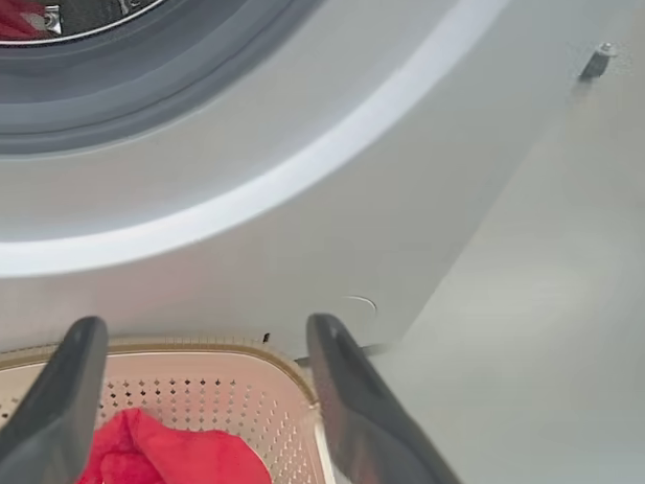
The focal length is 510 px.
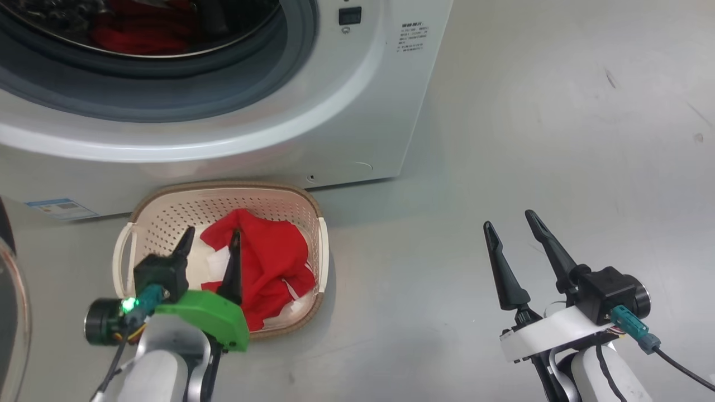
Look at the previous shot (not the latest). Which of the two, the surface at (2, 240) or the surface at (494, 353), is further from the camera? surface at (494, 353)
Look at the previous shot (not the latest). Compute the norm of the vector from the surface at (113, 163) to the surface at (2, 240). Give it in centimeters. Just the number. 8.3
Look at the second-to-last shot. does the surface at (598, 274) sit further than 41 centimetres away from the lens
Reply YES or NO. YES
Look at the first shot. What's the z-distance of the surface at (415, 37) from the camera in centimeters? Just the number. 27.0
